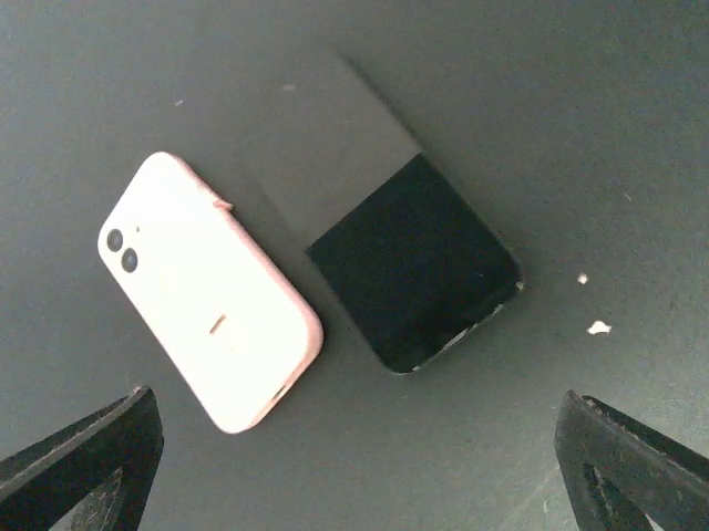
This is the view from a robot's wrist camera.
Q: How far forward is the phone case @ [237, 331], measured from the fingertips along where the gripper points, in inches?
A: Approx. 4.2 inches.
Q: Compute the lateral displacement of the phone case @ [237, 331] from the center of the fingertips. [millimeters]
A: Around 60 millimeters to the left.
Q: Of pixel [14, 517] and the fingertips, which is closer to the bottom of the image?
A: Pixel [14, 517] is nearer the bottom of the image than the fingertips.
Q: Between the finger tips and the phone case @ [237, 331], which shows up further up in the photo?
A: The phone case @ [237, 331] is further up in the photo.
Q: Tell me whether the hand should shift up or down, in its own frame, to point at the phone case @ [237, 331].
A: Move down.
